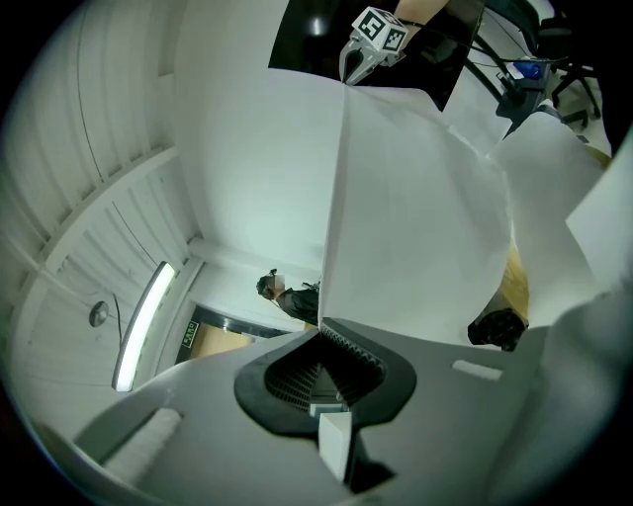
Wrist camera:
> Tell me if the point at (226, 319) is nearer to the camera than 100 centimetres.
No
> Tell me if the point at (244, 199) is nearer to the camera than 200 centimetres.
Yes
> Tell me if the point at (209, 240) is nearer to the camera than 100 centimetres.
No
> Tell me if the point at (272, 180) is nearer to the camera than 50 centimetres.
No
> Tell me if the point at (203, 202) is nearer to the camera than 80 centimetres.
No
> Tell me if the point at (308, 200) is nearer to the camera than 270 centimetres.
Yes
